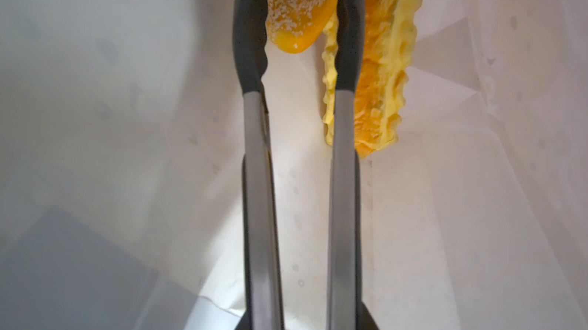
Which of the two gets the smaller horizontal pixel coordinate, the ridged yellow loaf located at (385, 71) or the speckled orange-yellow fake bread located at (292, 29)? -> the speckled orange-yellow fake bread
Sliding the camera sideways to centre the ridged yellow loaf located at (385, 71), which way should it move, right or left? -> right
